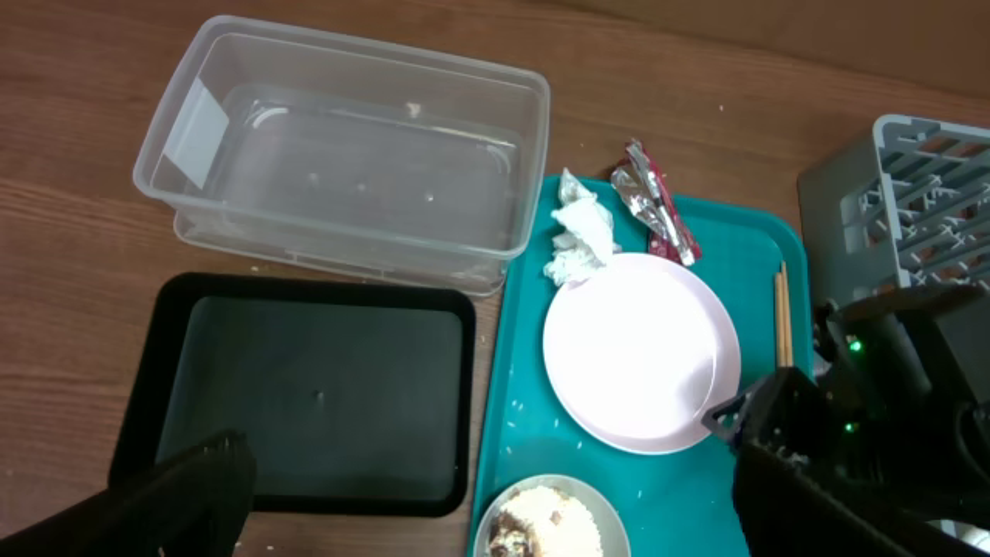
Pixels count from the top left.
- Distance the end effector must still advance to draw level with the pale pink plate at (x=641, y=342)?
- about 0.335m
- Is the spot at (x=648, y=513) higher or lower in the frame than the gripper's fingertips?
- lower
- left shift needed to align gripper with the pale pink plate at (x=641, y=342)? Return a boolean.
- false
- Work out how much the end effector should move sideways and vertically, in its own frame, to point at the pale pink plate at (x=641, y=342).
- right by 0.138m / down by 0.193m
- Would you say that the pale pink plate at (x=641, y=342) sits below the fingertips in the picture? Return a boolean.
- false
